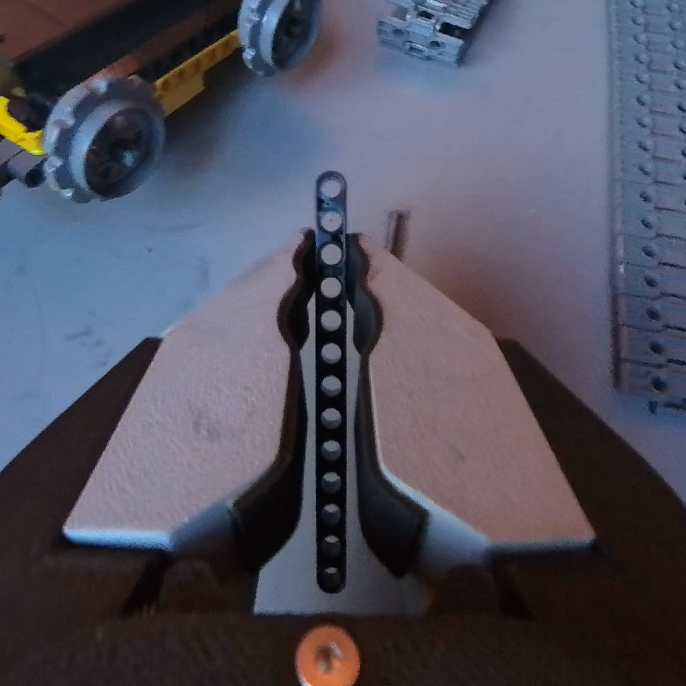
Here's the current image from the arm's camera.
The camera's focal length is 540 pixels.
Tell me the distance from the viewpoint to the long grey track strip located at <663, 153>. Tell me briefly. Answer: Looking through the camera, the long grey track strip located at <663, 153> is about 20.5cm away.
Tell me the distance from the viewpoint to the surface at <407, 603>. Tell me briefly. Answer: Looking through the camera, the surface at <407, 603> is about 15.6cm away.
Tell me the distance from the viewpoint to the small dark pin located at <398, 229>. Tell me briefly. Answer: Looking through the camera, the small dark pin located at <398, 229> is about 19.7cm away.
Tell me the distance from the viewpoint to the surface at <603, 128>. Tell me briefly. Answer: Looking through the camera, the surface at <603, 128> is about 21.6cm away.
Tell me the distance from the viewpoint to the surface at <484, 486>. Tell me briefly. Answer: Looking through the camera, the surface at <484, 486> is about 7.3cm away.
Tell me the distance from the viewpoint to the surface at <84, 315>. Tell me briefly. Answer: Looking through the camera, the surface at <84, 315> is about 18.1cm away.
